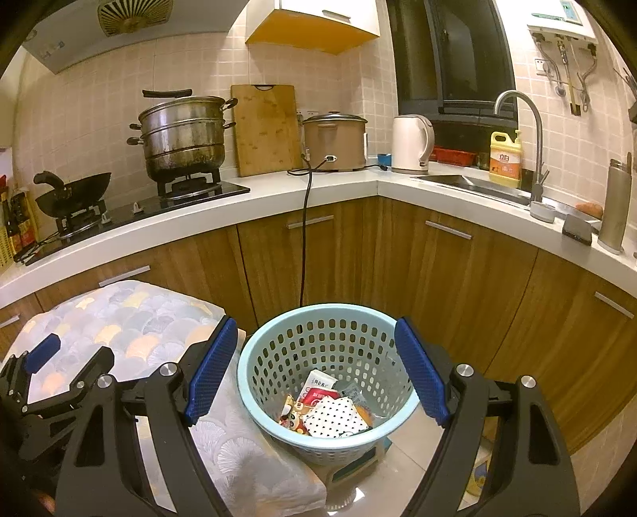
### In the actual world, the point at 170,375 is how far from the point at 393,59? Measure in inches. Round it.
62 in

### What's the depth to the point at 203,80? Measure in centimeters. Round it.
77 cm

